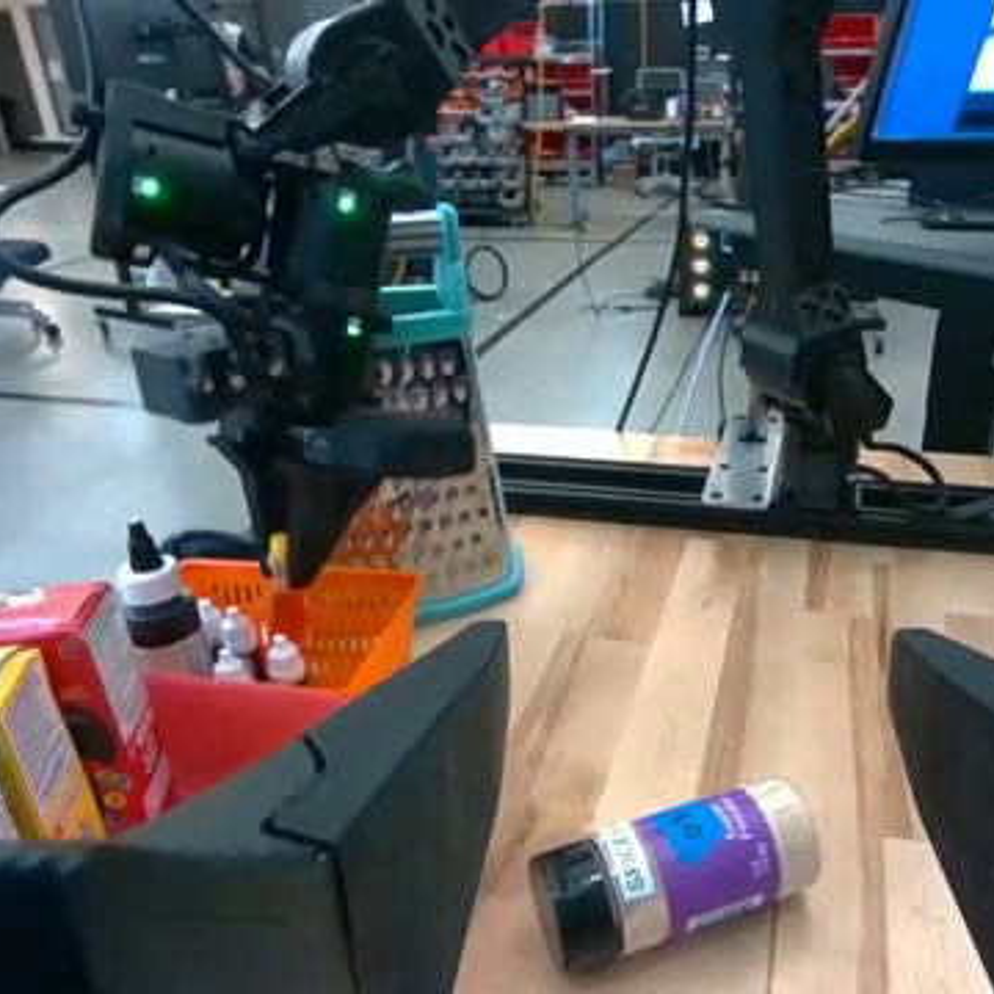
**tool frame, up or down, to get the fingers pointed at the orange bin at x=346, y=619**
It's down in the gripper's frame.

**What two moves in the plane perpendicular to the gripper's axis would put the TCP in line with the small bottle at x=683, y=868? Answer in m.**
Move 0.013 metres right and 0.191 metres down.

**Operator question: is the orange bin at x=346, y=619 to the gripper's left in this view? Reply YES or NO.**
YES

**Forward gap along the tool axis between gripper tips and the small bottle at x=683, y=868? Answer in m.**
Roughly 0.176 metres.

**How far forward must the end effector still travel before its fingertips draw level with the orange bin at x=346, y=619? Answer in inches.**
Around 14.6 inches forward.

